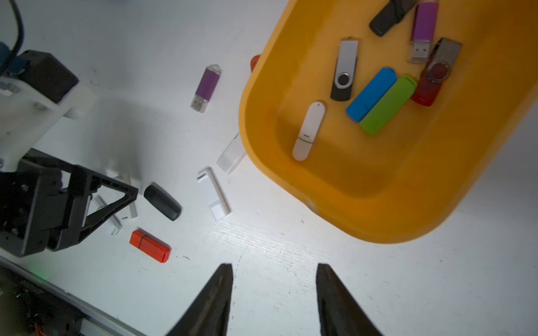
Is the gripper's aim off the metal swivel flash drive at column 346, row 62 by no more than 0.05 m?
No.
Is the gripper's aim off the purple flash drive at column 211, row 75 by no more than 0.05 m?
No.
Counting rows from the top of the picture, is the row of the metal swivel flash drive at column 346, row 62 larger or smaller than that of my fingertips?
Smaller.
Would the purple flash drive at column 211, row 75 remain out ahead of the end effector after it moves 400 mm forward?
No.
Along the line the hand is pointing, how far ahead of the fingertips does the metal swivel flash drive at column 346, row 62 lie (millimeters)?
143 mm.
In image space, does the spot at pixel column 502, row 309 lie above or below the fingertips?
Below.
